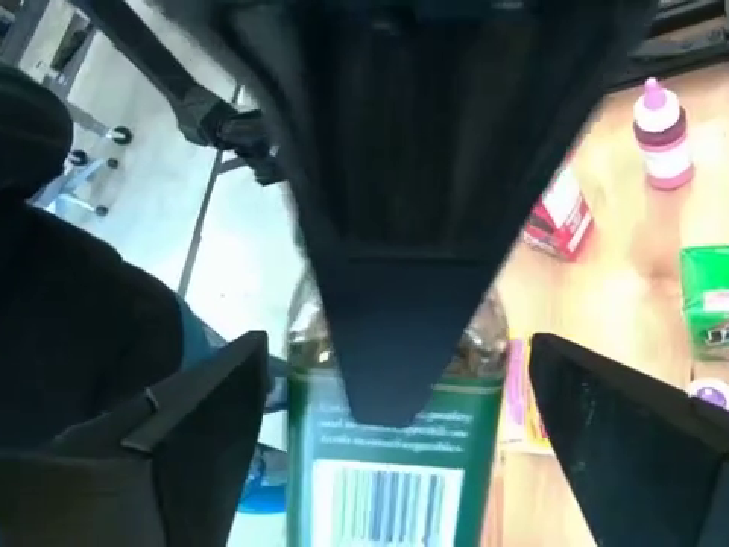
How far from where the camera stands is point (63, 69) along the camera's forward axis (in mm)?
3211

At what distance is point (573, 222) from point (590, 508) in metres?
0.36

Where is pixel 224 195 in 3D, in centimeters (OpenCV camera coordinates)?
(-68.2, -38.0, 238.2)

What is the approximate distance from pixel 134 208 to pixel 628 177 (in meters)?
2.89

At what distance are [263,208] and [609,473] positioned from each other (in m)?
2.16

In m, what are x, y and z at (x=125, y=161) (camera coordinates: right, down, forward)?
(-1.560, -0.728, 3.177)

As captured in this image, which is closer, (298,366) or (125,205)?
(298,366)

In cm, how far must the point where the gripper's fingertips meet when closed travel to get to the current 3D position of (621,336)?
35.4

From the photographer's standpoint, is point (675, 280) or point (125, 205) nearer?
point (675, 280)

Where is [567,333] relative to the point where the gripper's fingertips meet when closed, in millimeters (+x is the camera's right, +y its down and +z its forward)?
(165, 34, 316)

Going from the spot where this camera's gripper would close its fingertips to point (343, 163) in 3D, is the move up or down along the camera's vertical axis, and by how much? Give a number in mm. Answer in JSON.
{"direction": "up", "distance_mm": 31}

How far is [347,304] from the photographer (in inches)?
2.87

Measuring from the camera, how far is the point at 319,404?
93mm

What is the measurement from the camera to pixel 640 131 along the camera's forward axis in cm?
37.4

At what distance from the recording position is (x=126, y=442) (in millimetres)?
60

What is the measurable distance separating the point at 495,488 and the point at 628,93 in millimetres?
389

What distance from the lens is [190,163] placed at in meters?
2.68

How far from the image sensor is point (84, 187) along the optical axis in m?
3.32

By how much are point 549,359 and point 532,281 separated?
382 mm

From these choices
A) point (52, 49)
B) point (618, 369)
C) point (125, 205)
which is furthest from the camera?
point (52, 49)

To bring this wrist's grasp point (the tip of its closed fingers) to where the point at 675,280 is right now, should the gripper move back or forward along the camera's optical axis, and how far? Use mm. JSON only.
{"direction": "forward", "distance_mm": 286}

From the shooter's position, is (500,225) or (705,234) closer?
(500,225)

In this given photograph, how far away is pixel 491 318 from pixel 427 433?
25mm

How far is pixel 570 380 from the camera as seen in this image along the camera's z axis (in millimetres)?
91

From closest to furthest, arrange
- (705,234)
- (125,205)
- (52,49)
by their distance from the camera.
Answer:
(705,234), (125,205), (52,49)

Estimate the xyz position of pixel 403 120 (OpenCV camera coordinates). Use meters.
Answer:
(0.004, -0.018, 0.057)

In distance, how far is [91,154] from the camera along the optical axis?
132.23 inches
